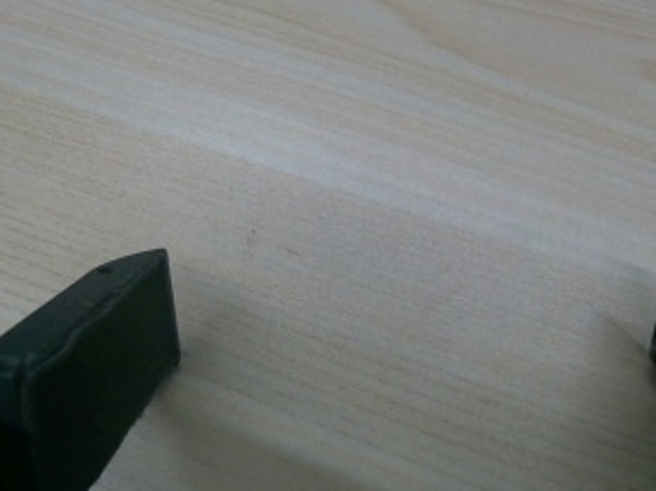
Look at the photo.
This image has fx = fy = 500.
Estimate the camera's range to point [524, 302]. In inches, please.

3.9 inches

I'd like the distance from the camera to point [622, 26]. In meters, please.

0.131 meters

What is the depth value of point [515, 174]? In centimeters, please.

11.2 centimeters

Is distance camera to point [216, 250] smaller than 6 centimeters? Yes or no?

No

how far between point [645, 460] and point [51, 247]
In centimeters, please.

12.6 centimeters

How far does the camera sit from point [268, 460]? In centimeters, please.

9.1 centimeters

